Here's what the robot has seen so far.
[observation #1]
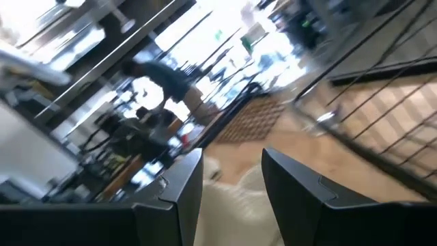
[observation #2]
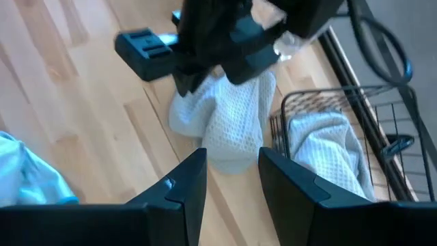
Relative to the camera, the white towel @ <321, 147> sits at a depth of 14 inches.
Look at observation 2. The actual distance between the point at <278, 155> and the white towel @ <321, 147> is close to 12 inches.
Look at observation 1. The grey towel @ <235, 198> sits 12 inches from the camera.
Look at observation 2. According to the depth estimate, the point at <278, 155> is 4 inches from the camera.
